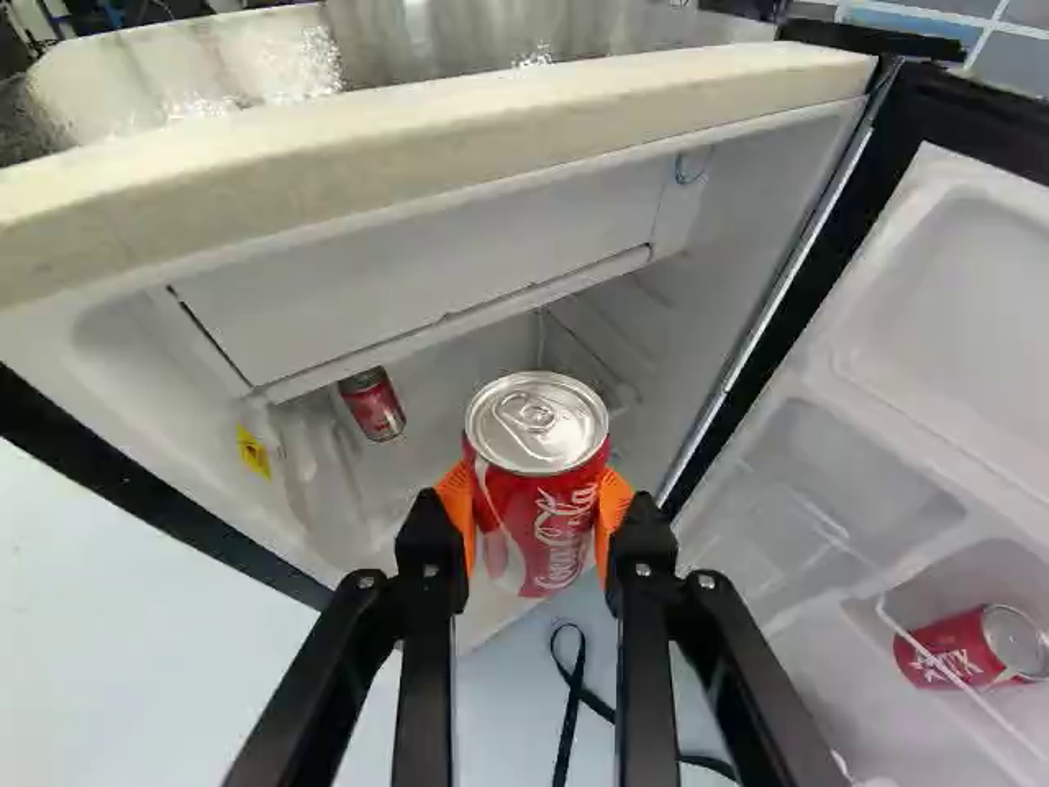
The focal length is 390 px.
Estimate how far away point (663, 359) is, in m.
0.493
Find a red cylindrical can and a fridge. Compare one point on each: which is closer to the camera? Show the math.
Red cylindrical can: at (366, 392), depth: about 45.4 cm
Fridge: at (777, 245), depth: about 31.3 cm
Depths: 31.3 < 45.4
Answer: fridge
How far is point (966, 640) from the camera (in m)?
0.289
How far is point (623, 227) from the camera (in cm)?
31.9
